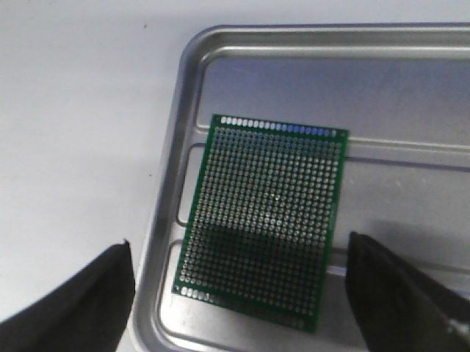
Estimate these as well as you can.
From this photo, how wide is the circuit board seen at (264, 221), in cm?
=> Roughly 6.1 cm.
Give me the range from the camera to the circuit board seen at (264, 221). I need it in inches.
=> The camera is 5.9 in from the circuit board seen at (264, 221).
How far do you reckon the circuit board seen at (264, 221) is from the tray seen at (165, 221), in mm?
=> roughly 45 mm
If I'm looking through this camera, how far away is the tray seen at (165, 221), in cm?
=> It's 16.1 cm away.
